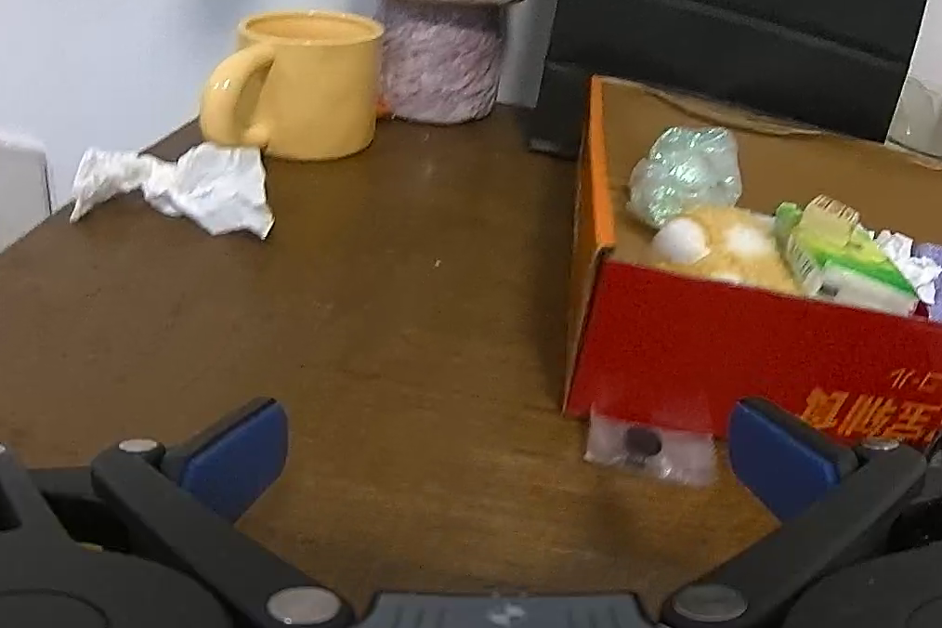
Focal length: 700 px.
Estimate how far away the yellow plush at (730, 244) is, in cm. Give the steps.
Physical size ≈ 5.4 cm
Opposite edges: (659, 230), (781, 255)
Size in the image = √((781 - 659)² + (255 - 230)²) = 125 px
Distance from the camera = focal length × physical size / size in the image = 700 × 5.4 / 125 = 30.2 cm
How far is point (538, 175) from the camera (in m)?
0.459
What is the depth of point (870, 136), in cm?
45.3
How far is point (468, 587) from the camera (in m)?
0.183
